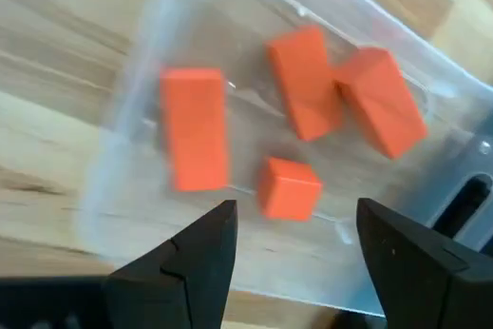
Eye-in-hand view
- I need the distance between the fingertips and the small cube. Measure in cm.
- 7.5cm.
